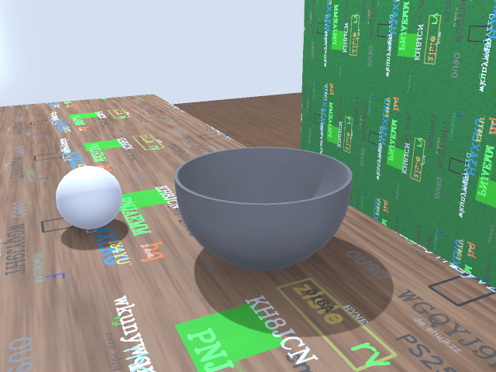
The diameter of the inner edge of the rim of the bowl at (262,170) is 0.098m.
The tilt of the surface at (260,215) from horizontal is 89 deg.
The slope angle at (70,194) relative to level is 64 deg.
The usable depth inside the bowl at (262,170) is 0.045m.
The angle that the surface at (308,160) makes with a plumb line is 2 deg.
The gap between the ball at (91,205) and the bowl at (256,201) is 0.053m.
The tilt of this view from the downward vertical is 69 deg.
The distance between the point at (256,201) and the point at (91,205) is 0.108m.
